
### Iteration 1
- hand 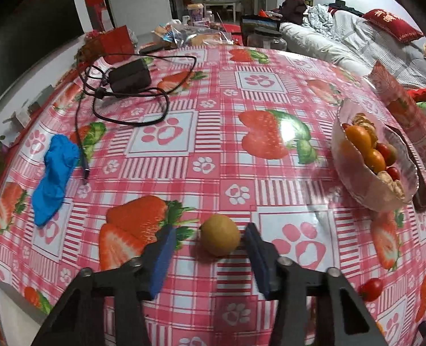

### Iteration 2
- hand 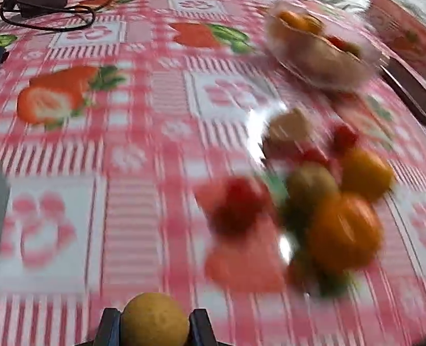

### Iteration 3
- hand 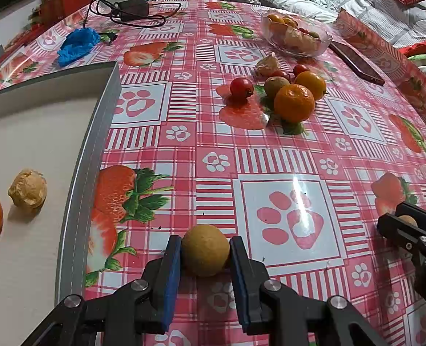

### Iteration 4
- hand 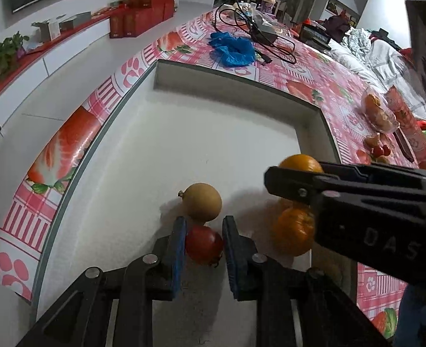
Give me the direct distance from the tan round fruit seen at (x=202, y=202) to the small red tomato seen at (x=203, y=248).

2.7 cm.

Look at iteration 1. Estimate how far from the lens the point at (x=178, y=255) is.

11.2 cm.

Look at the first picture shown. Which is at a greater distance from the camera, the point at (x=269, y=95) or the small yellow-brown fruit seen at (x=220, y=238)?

The point at (x=269, y=95).

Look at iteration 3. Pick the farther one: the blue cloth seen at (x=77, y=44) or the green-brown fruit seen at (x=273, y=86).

The blue cloth.

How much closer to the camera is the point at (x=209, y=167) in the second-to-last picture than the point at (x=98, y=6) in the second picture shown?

20.4 cm.

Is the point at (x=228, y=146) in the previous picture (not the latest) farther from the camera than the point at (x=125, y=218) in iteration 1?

Yes.

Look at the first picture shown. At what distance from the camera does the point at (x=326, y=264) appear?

10.1 cm.

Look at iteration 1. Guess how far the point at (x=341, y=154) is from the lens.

12.2 cm.

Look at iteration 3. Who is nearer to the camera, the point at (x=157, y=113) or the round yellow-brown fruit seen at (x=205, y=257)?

The round yellow-brown fruit seen at (x=205, y=257).

